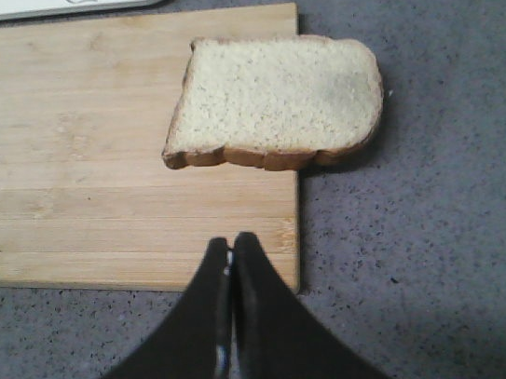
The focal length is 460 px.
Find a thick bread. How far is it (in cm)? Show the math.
Location: (276, 103)
Opposite edges: (178, 102), (381, 102)
Size in pixels = 381 - 178 = 203 px
True size ≈ 13.5 cm
Distance = focal length × true size / size in pixels = 460 × 13.5 / 203 = 30.6 cm
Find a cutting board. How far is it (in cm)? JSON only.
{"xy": [57, 195], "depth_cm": 31.5}
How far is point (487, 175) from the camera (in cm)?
28.4
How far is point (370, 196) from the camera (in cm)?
29.0
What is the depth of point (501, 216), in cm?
26.9
